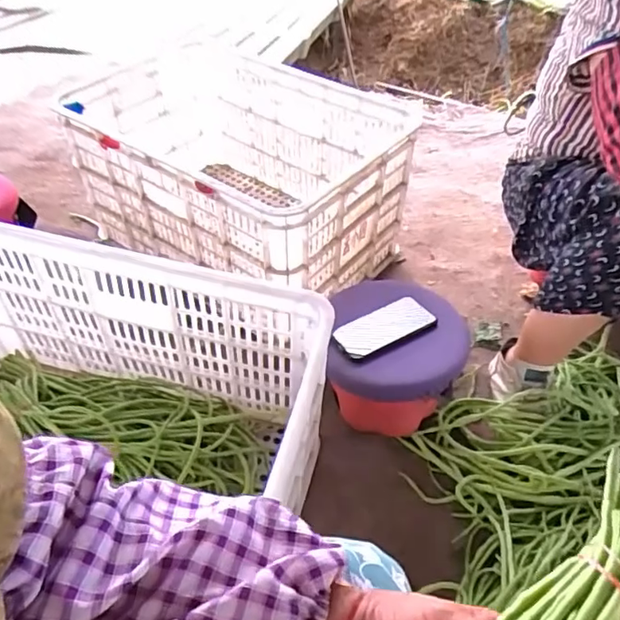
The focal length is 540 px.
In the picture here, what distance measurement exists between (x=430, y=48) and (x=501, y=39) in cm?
30.3

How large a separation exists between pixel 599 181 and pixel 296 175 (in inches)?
26.68

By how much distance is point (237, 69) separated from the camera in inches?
46.02

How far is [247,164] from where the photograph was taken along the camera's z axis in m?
1.298

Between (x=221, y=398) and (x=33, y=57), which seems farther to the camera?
(x=33, y=57)

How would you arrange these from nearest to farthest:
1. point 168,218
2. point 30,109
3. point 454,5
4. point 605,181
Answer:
point 605,181
point 168,218
point 30,109
point 454,5

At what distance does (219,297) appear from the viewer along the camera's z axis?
72.7cm

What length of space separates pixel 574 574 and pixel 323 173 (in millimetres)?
1030

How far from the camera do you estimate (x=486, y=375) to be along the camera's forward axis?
3.155 feet

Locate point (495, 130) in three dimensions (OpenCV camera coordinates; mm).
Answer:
(523, -505, 1531)

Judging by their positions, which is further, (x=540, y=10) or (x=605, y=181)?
(x=540, y=10)

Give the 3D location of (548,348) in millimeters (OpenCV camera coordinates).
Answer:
(376, 61, 844)

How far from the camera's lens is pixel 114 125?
44.31 inches

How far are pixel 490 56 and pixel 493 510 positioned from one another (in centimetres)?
223.2

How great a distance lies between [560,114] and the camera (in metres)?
0.855

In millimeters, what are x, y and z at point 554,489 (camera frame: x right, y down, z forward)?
(354, 261, 773)

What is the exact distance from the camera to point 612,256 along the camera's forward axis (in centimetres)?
67.6

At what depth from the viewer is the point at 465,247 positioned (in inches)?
48.01

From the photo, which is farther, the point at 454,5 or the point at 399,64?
the point at 399,64

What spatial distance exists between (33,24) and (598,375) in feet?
7.228

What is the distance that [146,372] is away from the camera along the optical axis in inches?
35.29

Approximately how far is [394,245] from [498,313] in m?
0.259

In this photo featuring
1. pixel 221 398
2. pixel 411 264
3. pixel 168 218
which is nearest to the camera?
pixel 221 398
